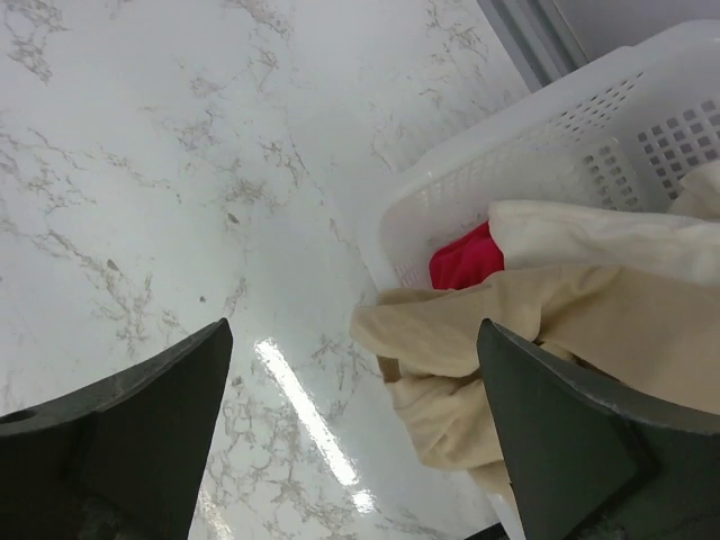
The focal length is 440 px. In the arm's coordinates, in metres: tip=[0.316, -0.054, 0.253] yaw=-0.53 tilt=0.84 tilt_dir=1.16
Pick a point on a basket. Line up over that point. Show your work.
Basket: pixel (541, 158)
Going straight down, the gripper lands at: (381, 296)
Offset right in the image ≈ 0.120 m
Offset up in the image ≈ 0.100 m
Image right, in the arm's axes = (cos(yaw), sin(yaw)) = (cos(-0.53), sin(-0.53)) = (0.863, -0.506)
Image up, in the arm's axes = (-sin(yaw), cos(yaw)) = (0.506, 0.863)
Move = offset right × image right + offset up × image up = 0.120 × (0.863, -0.506) + 0.100 × (0.506, 0.863) = (0.154, 0.026) m
Goal = tip + move = (0.316, -0.054) + (0.154, 0.026) = (0.470, -0.028) m
Distance to move = √(0.154² + 0.026²) = 0.156 m
Lined up already (within 0.02 m)? 0.156 ≥ 0.02, so no
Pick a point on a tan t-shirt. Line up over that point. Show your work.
Tan t-shirt: pixel (541, 315)
Going straight down, the gripper lands at: (381, 296)
Offset right in the image ≈ 0.098 m
Offset up in the image ≈ -0.011 m
Image right, in the arm's axes = (cos(yaw), sin(yaw)) = (cos(-0.53), sin(-0.53)) = (0.863, -0.506)
Image up, in the arm's axes = (-sin(yaw), cos(yaw)) = (0.506, 0.863)
Move = offset right × image right + offset up × image up = 0.098 × (0.863, -0.506) + (-0.011) × (0.506, 0.863) = (0.079, -0.059) m
Goal = tip + move = (0.316, -0.054) + (0.079, -0.059) = (0.395, -0.113) m
Distance to move = √(0.079² + (-0.059)²) = 0.099 m
Lined up already (within 0.02 m)? 0.099 ≥ 0.02, so no
